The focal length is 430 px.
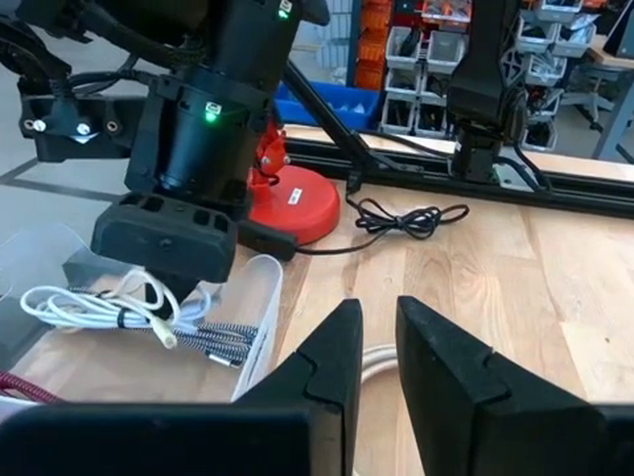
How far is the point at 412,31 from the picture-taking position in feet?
6.50

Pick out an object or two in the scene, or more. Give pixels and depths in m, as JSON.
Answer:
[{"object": "desk", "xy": [597, 304], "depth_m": 0.391}]

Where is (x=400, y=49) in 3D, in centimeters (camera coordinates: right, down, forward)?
(40.7, -91.0, 204.3)

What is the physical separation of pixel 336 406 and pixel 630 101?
2.68 meters

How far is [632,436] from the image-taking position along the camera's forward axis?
0.109 feet

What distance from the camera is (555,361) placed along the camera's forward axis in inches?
13.14

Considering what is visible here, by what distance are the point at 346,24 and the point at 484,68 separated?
224.8 centimetres

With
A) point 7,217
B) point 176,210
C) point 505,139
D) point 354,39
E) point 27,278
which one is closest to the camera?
point 176,210

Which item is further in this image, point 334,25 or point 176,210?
point 334,25

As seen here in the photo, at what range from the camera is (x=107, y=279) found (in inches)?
15.52

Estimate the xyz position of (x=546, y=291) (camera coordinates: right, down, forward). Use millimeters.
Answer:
(224, 52, 404)

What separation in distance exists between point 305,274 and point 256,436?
0.38 metres

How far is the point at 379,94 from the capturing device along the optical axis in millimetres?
2263

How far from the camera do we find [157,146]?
22.1 centimetres

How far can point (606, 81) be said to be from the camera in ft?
11.08

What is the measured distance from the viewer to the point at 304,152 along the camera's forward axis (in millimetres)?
606

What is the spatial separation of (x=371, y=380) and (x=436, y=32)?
1972 mm
